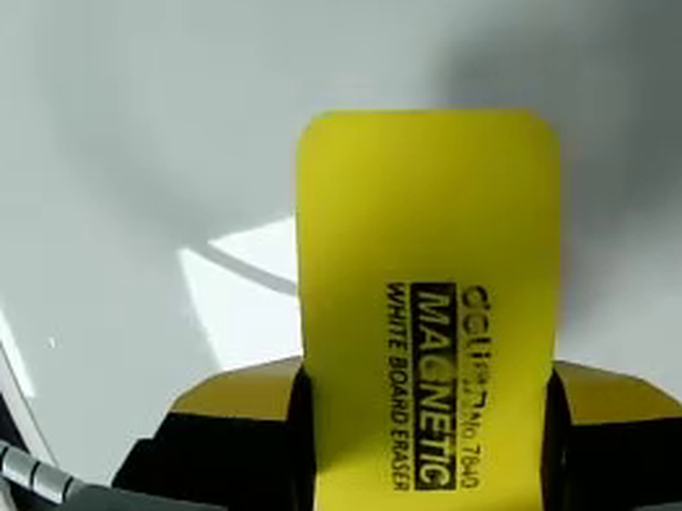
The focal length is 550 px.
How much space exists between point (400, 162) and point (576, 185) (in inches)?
4.52

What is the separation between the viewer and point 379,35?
0.179 meters

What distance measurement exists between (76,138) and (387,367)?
0.582ft

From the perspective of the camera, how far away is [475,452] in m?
0.095

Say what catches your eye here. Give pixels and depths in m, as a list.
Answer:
- flat yellow eraser (429, 260): 0.092 m

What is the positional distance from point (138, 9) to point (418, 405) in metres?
0.182

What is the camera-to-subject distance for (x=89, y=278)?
0.732 feet

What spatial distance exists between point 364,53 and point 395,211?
0.109 m

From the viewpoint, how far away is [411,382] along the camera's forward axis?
9.6cm

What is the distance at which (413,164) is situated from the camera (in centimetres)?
9.0

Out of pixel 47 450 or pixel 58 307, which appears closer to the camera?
pixel 58 307

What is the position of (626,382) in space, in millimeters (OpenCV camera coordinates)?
(49, 25, 87)

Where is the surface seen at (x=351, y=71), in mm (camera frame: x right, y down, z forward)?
(3, -64, 183)

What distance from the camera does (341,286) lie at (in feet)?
0.310

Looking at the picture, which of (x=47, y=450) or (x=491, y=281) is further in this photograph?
(x=47, y=450)

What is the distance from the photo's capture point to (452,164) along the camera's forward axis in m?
0.090

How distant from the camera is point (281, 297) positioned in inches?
8.17

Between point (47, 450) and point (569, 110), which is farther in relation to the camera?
point (47, 450)
